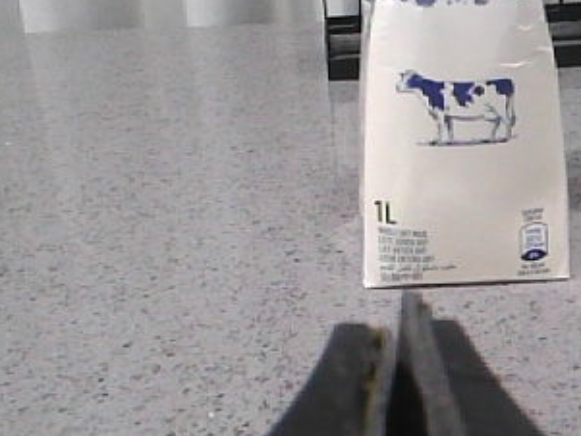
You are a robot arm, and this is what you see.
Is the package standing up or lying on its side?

Standing upright

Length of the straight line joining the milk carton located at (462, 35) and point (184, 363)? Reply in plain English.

The milk carton located at (462, 35) and point (184, 363) sit about 5.4 inches from each other.

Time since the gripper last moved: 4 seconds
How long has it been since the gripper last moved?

It has been 4 seconds since the gripper last moved.

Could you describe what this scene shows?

A pale carton printed with a blue and white cow stands on a speckled grey countertop. Behind it is part of a black rack-like object, and something pale and ridged runs along the back. The dark, blurry tips of a gripper reach in from the bottom.

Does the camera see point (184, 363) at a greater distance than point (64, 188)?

no

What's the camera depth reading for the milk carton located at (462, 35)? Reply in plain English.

The milk carton located at (462, 35) sits 11.3 inches from the camera.

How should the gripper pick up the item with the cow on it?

Grip it gently by its sides and keep it upright, so it isn't crushed or spilled.

